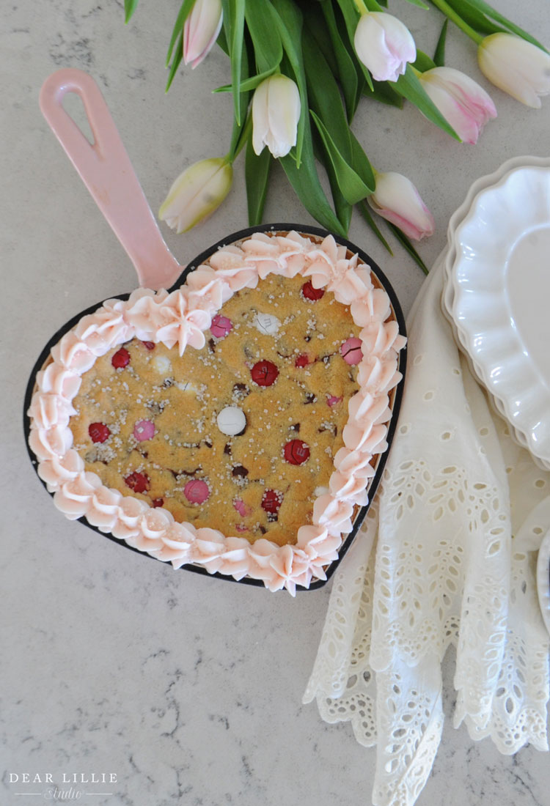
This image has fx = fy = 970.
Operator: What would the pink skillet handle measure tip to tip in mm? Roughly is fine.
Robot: 124
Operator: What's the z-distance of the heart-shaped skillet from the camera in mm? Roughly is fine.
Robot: 525
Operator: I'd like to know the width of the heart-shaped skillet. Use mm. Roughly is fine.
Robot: 207
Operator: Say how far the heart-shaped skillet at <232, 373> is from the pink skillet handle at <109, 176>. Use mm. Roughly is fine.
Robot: 121
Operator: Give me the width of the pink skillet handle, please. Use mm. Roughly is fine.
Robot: 24
